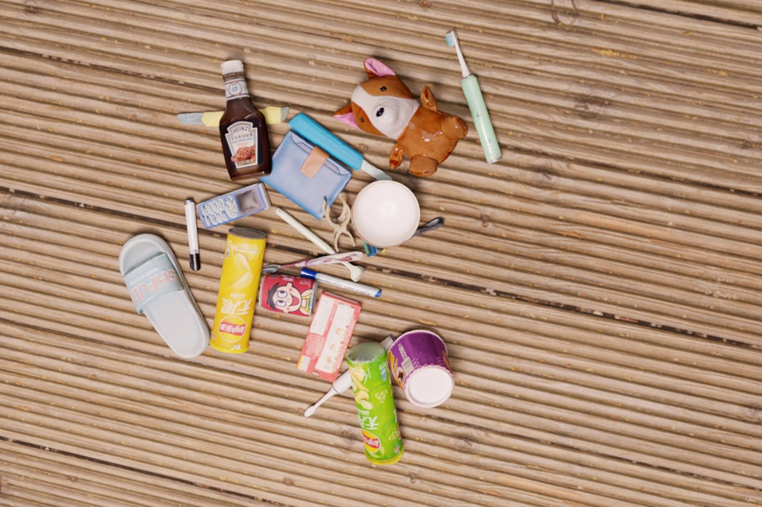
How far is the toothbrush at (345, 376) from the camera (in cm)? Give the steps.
Opposite edges: (390, 335), (309, 417)
Actual span across the view ≈ 20.7 cm
Span in the image = √((390 − 309)² + (417 − 335)²) = 115 px
Focal length ≈ 680 px
Distance = focal length × actual span ÷ span in the image = 680 × 20.7 ÷ 115 = 122.4 cm
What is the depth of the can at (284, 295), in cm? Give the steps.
Opposite edges: (259, 290), (315, 299)
Actual span across the view ≈ 9.8 cm
Span in the image = √((315 − 259)² + (299 − 290)²) = 57 px
Distance = focal length × actual span ÷ span in the image = 680 × 9.8 ÷ 57 = 116.9 cm
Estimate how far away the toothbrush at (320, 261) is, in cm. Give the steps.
Opposite edges: (262, 269), (364, 254)
Actual span across the view ≈ 18.0 cm
Span in the image = √((364 − 262)² + (269 − 254)²) = 103 px
Distance = focal length × actual span ÷ span in the image = 680 × 18.0 ÷ 103 = 118.8 cm
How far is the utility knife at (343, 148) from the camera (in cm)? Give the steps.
Opposite edges: (293, 116), (384, 179)
Actual span across the view ≈ 18.7 cm
Span in the image = √((384 − 293)² + (179 − 116)²) = 111 px
Distance = focal length × actual span ÷ span in the image = 680 × 18.7 ÷ 111 = 114.6 cm
